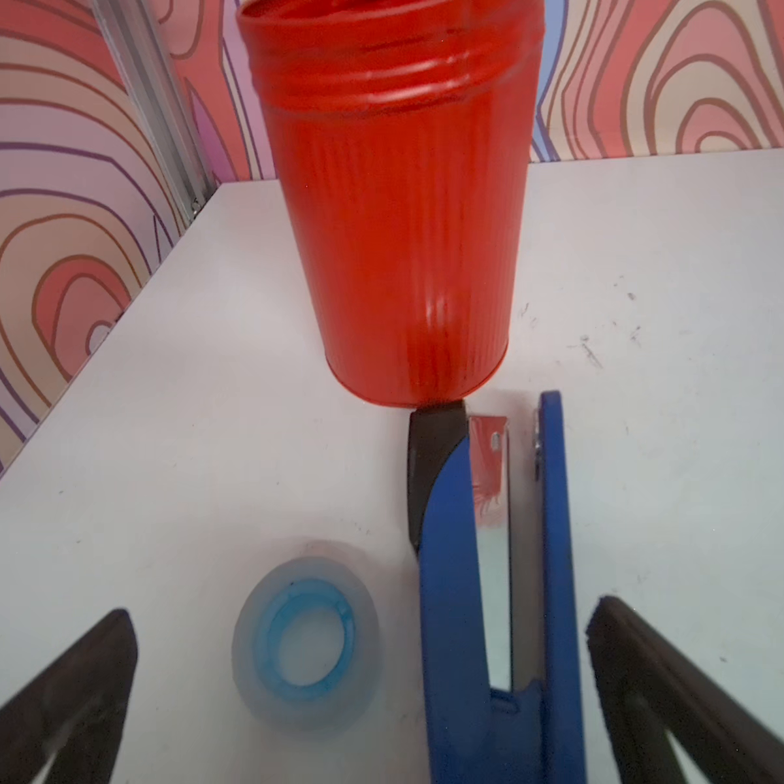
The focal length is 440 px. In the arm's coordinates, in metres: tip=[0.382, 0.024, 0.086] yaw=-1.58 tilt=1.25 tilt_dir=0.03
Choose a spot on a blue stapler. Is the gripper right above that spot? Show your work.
Blue stapler: pixel (451, 610)
Spot straight below the gripper: (372, 707)
Gap right in the picture ≈ 0.029 m
Gap up in the picture ≈ 0.019 m
Picture right, in the arm's axes = (cos(yaw), sin(yaw)) = (cos(-1.58), sin(-1.58)) = (-0.009, -1.000)
Picture up, in the arm's axes = (-sin(yaw), cos(yaw)) = (1.000, -0.009)
Move = gap right * picture right + gap up * picture up = 0.029 * (-0.009, -1.000) + 0.019 * (1.000, -0.009) = (0.019, -0.029) m
Goal = tip + move = (0.382, 0.024) + (0.019, -0.029) = (0.401, -0.005) m
Length of the move = sqrt(0.019^2 + (-0.029)^2) = 0.035 m
Lined up (within 0.02 m)? 0.035 >= 0.02, so no
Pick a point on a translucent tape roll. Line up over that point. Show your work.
Translucent tape roll: pixel (307, 646)
Spot straight below the gripper: (372, 707)
Gap right in the picture ≈ -0.022 m
Gap up in the picture ≈ 0.018 m
Picture right, in the arm's axes = (cos(yaw), sin(yaw)) = (cos(-1.58), sin(-1.58)) = (-0.009, -1.000)
Picture up, in the arm's axes = (-sin(yaw), cos(yaw)) = (1.000, -0.009)
Move = gap right * picture right + gap up * picture up = -0.022 * (-0.009, -1.000) + 0.018 * (1.000, -0.009) = (0.018, 0.022) m
Goal = tip + move = (0.382, 0.024) + (0.018, 0.022) = (0.400, 0.046) m
Length of the move = sqrt(0.018^2 + 0.022^2) = 0.028 m
Lined up to begin with (within 0.02 m)? 0.028 >= 0.02, so no
